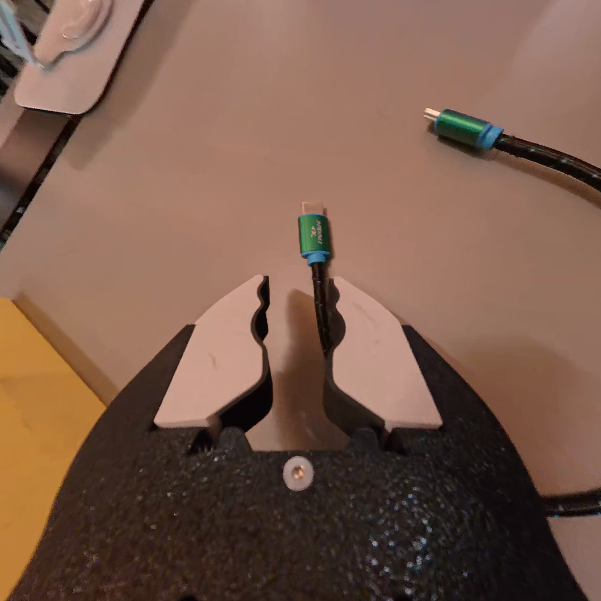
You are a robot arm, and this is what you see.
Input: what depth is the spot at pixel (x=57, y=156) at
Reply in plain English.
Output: The spot at pixel (x=57, y=156) sits 11.0 inches from the camera.
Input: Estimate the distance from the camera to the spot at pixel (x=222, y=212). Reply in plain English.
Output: From the lens, the spot at pixel (x=222, y=212) is about 7.7 inches away.
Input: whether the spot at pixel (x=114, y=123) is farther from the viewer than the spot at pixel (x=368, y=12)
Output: Yes.
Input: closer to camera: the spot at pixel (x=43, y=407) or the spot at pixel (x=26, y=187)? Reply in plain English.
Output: Between the spot at pixel (x=43, y=407) and the spot at pixel (x=26, y=187), the one closer to the camera is the spot at pixel (x=43, y=407).
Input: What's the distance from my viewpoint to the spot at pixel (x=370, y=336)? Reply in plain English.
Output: By my estimate, the spot at pixel (x=370, y=336) is 3.4 inches from the camera.
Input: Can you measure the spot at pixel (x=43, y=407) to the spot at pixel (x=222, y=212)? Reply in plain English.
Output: The real-world distance between the spot at pixel (x=43, y=407) and the spot at pixel (x=222, y=212) is approximately 6.9 inches.
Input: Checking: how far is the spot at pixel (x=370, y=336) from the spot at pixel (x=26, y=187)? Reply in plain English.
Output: Straight-line distance, the spot at pixel (x=370, y=336) to the spot at pixel (x=26, y=187): 15.9 inches.
